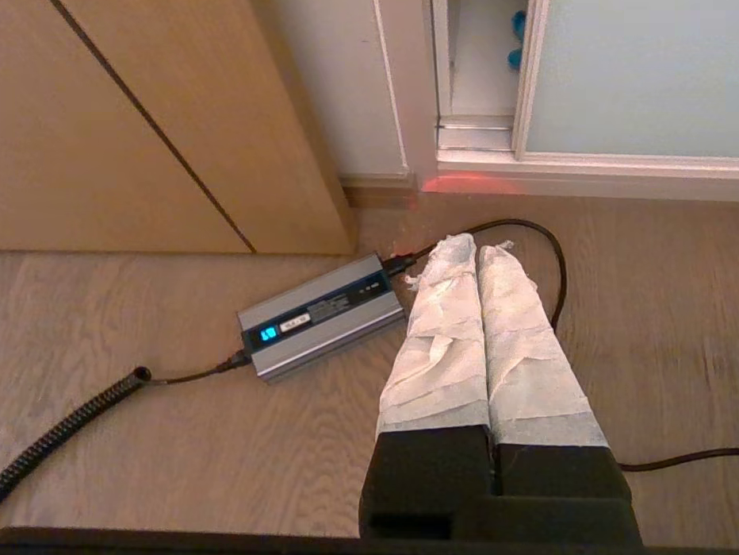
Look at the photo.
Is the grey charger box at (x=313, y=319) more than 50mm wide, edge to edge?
yes
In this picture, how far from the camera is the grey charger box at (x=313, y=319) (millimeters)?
I'd say 748mm.
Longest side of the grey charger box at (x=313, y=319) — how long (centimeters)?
I'd put the grey charger box at (x=313, y=319) at 22.7cm.
